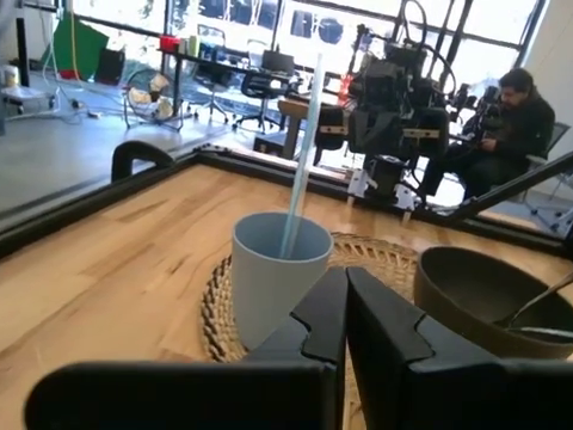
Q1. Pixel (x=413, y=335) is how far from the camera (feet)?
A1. 0.2 feet.

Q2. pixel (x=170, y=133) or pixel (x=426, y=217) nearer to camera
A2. Pixel (x=426, y=217).

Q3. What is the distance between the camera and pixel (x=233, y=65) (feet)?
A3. 13.0 feet.

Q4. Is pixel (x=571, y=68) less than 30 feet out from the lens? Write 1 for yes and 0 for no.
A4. 1

